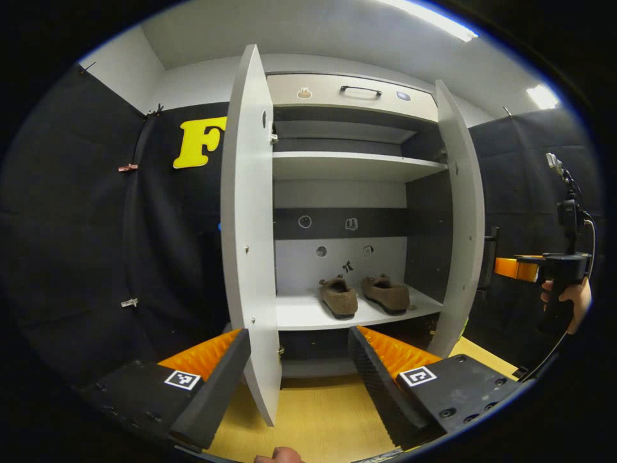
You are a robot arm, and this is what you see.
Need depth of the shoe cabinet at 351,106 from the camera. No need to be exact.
~0.43 meters
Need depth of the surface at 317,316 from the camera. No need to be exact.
~0.49 meters
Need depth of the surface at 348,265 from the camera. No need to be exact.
~0.73 meters
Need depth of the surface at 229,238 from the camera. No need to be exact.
~0.18 meters
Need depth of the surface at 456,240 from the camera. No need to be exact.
~0.44 meters
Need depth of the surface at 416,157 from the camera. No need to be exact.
~0.61 meters
